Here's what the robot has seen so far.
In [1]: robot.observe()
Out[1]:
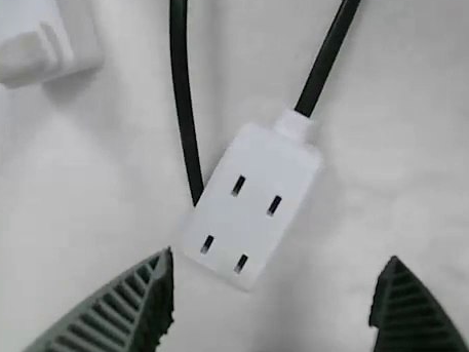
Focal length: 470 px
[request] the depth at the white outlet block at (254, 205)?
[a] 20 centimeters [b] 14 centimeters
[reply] b
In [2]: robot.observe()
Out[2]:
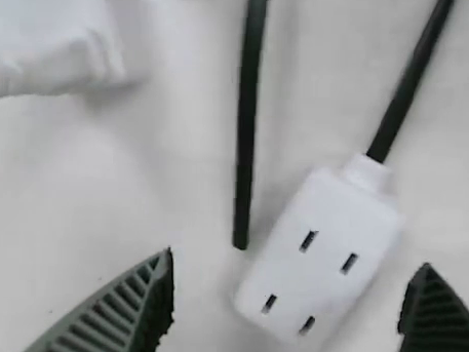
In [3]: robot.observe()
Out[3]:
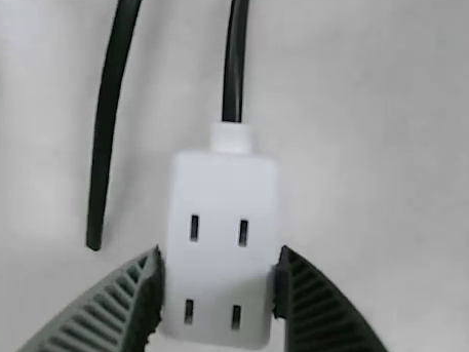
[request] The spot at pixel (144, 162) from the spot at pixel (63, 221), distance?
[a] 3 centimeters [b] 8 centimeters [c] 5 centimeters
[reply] a
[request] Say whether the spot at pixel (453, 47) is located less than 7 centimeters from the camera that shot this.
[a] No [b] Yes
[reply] a
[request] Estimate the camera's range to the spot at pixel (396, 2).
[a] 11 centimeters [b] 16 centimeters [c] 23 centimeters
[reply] a
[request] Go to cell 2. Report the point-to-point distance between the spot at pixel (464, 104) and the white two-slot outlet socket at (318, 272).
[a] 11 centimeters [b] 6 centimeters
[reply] b
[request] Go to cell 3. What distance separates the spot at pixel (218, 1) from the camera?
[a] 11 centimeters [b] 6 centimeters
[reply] a
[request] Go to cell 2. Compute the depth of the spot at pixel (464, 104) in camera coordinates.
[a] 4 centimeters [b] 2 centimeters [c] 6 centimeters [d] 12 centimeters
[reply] d
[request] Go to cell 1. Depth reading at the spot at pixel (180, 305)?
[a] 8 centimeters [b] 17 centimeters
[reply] b
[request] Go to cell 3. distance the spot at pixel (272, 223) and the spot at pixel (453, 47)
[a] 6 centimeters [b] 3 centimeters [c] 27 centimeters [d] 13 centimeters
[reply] a
